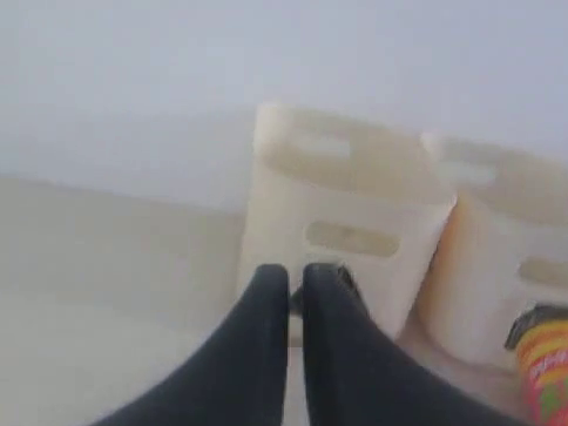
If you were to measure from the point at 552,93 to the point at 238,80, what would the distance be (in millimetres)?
291

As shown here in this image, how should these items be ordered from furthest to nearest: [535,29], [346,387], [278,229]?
[535,29]
[278,229]
[346,387]

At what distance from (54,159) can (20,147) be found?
0.107 ft

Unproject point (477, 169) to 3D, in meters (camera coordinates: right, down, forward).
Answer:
(0.176, -0.040, 0.522)

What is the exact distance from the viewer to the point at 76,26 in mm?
511

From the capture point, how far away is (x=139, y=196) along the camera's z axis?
1.922ft

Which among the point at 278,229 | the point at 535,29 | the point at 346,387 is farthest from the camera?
the point at 535,29

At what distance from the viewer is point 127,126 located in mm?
552

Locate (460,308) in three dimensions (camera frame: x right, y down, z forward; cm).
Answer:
(13.3, 7.1, 44.0)

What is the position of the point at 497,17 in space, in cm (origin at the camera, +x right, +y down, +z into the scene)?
(18.7, -17.2, 49.5)

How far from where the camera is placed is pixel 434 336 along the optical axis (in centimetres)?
46.3

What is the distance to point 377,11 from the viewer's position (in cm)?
49.5

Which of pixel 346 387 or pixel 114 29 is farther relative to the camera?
pixel 114 29

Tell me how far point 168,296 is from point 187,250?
71 mm

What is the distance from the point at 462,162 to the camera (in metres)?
0.520

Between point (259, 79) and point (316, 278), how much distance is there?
439 millimetres

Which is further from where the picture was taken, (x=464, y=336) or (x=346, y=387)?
(x=464, y=336)

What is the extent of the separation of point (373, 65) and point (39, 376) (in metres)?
0.361

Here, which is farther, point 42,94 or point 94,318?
point 42,94

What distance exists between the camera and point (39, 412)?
0.348m

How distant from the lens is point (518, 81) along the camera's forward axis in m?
0.523

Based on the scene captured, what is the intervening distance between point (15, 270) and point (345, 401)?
0.445 meters

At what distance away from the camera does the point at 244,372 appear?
7.5 cm
